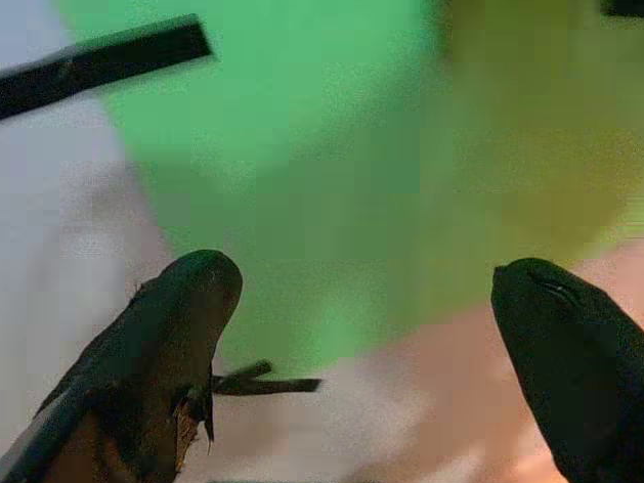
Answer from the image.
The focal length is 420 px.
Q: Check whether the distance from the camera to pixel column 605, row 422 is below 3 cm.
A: no
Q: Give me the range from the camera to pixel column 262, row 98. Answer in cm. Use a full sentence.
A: Looking through the camera, pixel column 262, row 98 is about 21.4 cm away.
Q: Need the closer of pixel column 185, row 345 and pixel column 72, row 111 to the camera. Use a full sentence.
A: Comparing pixel column 185, row 345 with pixel column 72, row 111, the nearer to the camera is pixel column 185, row 345.
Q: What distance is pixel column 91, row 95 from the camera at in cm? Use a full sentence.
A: Pixel column 91, row 95 has a depth from the camera of 18.8 cm.
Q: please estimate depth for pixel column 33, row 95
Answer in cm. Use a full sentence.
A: From the viewpoint of this photo, pixel column 33, row 95 is 18.0 cm away.
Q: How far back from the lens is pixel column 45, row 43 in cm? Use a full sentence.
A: Pixel column 45, row 43 is at a depth of 17.1 cm.
